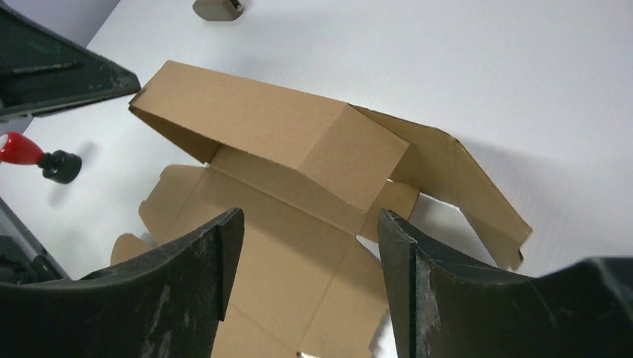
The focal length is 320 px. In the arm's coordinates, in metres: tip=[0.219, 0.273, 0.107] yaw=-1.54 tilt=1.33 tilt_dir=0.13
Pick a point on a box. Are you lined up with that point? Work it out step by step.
Box: pixel (304, 153)
Spot straight below the gripper: (366, 257)
Offset right in the image: about -0.004 m
Offset up in the image: about 0.035 m
Image right, in the arm's axes = (cos(yaw), sin(yaw)) = (cos(-1.54), sin(-1.54)) = (0.031, -1.000)
Image up, in the arm's axes = (-sin(yaw), cos(yaw)) = (1.000, 0.031)
Move = offset right * image right + offset up * image up = -0.004 * (0.031, -1.000) + 0.035 * (1.000, 0.031) = (0.035, 0.005) m
Target = tip + move = (0.219, 0.273) + (0.035, 0.005) = (0.254, 0.278) m
Distance to move = sqrt(0.035^2 + 0.005^2) = 0.035 m
Lined up (within 0.02 m)? 0.035 >= 0.02, so no
